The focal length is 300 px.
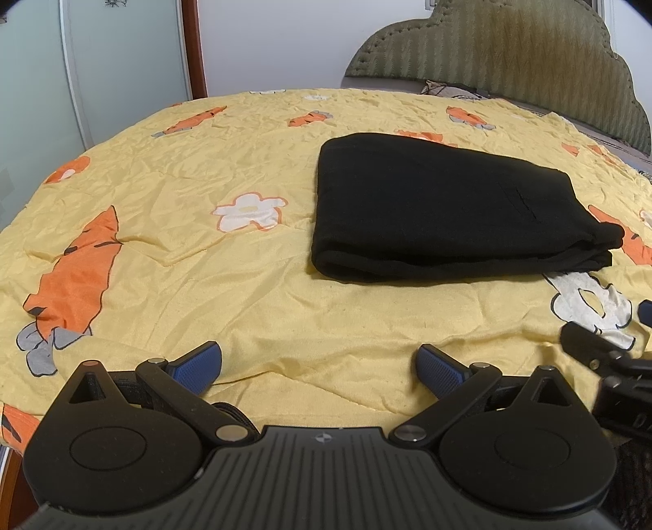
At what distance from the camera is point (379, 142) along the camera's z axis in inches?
11.88

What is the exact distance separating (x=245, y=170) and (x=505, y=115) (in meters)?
0.730

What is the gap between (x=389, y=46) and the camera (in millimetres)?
1089

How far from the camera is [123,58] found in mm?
726

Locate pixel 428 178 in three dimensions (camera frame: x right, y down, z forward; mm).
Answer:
(95, -85, 251)

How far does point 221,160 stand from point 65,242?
0.697ft

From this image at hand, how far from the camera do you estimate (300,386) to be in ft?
0.453

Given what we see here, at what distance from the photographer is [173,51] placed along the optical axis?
1029mm

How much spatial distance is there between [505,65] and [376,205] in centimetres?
153.6

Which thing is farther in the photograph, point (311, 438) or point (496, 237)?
point (496, 237)

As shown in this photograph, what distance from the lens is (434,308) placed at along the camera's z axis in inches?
6.67

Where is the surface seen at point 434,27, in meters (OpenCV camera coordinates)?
(0.515, -1.129, 0.981)

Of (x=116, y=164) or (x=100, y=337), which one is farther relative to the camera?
(x=116, y=164)

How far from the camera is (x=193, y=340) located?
15.4 cm

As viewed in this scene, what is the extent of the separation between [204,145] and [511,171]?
1.323ft

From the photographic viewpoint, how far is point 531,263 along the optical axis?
17.5cm

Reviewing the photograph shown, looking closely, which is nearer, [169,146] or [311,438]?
[311,438]

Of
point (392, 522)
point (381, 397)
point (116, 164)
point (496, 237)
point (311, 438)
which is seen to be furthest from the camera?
point (116, 164)

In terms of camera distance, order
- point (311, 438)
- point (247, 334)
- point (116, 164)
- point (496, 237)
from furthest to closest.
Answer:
1. point (116, 164)
2. point (496, 237)
3. point (247, 334)
4. point (311, 438)

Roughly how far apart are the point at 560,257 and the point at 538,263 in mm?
26

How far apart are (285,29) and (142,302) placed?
4.926ft

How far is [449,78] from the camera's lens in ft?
3.766

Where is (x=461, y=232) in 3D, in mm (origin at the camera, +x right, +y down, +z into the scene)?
(90, -27, 182)
